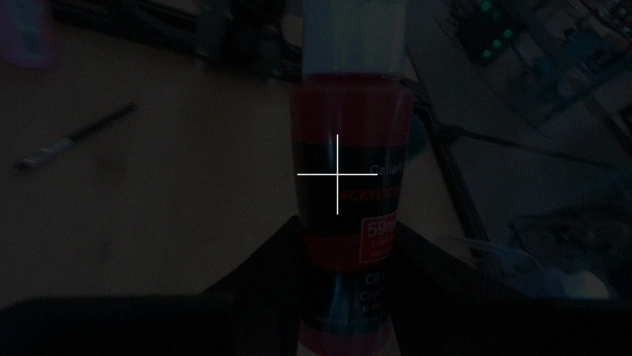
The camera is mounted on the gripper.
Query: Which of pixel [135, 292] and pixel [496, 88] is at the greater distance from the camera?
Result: Pixel [496, 88]
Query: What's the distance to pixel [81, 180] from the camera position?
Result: About 31.1 centimeters
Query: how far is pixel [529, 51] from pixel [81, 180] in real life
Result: About 404.1 centimeters
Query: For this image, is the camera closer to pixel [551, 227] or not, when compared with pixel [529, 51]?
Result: Yep
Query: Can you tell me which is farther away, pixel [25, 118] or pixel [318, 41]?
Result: Pixel [25, 118]
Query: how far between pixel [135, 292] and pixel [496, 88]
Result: About 349.2 centimeters
